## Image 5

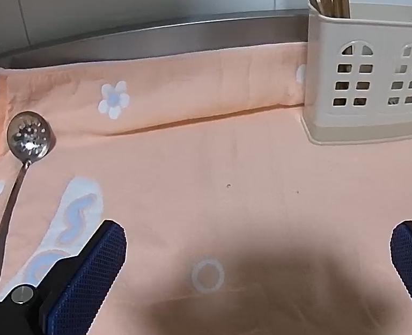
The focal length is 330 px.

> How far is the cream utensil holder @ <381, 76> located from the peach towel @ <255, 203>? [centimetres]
Around 17.5 centimeters.
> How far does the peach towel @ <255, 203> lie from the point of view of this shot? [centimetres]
Around 29.4 centimeters.
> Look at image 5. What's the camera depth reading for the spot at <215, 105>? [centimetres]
Around 38.3 centimeters.
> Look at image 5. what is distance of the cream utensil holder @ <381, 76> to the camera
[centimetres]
Around 28.3 centimeters.
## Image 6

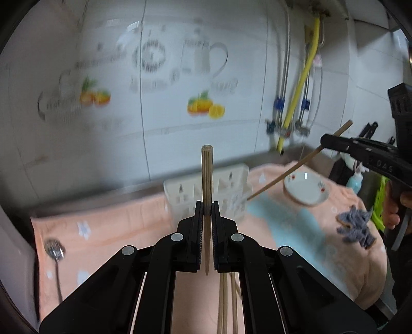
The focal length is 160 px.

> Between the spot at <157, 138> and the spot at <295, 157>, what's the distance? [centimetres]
Around 56.4 centimeters.
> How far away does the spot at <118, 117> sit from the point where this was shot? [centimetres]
Around 26.4 centimeters.
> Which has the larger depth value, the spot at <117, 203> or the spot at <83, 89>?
The spot at <117, 203>.
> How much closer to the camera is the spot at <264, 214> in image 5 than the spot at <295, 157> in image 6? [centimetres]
32.6 centimeters.
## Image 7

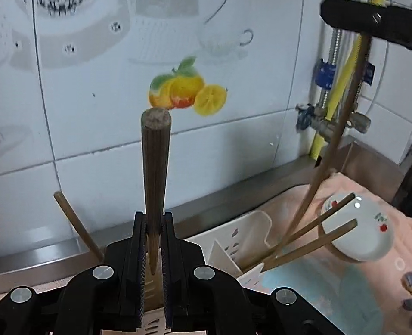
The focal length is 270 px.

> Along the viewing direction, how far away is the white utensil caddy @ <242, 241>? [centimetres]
Around 33.7 centimeters.
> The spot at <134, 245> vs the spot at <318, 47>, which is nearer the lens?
The spot at <134, 245>.
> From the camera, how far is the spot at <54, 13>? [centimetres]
Around 15.2 centimeters.
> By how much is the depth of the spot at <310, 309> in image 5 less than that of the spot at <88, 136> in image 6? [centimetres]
3.5 centimeters.
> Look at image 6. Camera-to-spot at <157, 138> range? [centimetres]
Around 32.6 centimeters.
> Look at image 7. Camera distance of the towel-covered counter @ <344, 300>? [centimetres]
Around 36.4 centimeters.
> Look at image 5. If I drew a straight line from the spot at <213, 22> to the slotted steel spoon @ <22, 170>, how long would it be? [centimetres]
Around 29.1 centimeters.
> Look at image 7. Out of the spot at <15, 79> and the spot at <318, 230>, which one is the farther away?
The spot at <318, 230>.
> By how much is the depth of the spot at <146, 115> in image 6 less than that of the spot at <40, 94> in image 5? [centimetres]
8.7 centimeters.
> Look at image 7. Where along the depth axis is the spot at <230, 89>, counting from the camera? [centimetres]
Around 30.0 centimeters.
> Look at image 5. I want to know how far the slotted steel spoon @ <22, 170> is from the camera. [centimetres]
Around 36.4 centimeters.
